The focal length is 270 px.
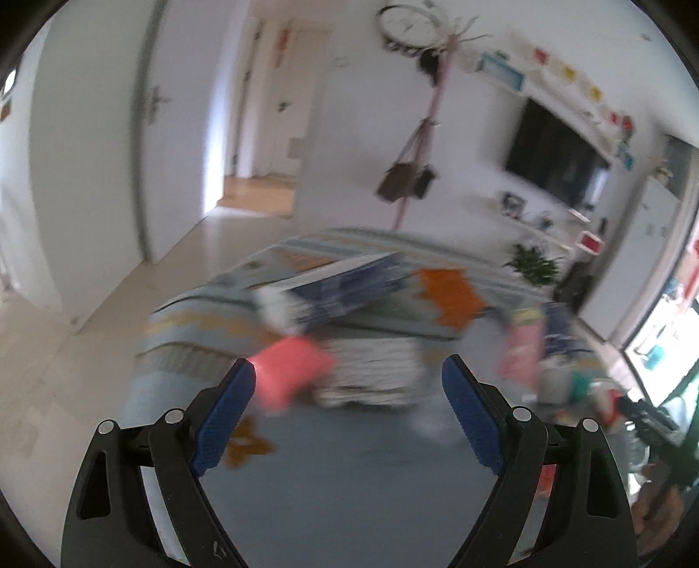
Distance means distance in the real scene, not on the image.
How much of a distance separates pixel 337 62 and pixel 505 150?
4.044 feet

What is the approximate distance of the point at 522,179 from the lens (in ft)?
4.85

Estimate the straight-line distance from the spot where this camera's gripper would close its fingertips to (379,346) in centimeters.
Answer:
10.4

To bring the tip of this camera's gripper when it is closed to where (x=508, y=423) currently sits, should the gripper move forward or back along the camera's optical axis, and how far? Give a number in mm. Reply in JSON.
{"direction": "back", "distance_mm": 67}

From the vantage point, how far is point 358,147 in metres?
1.52

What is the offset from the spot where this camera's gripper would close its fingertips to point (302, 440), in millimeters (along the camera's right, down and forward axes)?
(-31, 65, 26)

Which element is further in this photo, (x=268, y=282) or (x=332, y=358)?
(x=268, y=282)

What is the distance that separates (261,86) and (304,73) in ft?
1.62

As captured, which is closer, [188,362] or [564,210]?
[188,362]

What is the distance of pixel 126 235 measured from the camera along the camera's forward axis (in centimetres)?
102.5

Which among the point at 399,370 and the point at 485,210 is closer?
the point at 399,370

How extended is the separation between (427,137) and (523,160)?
2.522 feet

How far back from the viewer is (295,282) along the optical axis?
0.20 m

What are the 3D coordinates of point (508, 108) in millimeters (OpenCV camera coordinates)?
(1047, -1190, 1234)

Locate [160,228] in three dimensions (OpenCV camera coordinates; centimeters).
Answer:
(-111.4, -36.3, 127.7)

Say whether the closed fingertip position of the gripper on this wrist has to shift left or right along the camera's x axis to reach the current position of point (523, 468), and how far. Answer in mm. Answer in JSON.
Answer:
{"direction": "right", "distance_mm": 43}

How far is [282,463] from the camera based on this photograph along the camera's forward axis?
0.460 feet

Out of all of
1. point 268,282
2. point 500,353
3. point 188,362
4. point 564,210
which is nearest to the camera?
point 188,362

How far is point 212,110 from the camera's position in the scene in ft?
4.68

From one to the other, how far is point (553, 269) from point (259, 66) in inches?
134.90

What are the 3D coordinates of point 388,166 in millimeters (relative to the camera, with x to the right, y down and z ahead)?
(245, -778, 1570)

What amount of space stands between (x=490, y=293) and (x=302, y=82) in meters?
3.10

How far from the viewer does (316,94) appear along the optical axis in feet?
4.36

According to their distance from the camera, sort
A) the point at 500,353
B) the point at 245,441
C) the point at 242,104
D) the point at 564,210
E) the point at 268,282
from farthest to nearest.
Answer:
the point at 242,104, the point at 564,210, the point at 268,282, the point at 500,353, the point at 245,441

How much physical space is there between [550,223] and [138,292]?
2.79 metres

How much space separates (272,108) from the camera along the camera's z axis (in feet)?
8.14

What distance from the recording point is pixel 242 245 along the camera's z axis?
64.92 inches
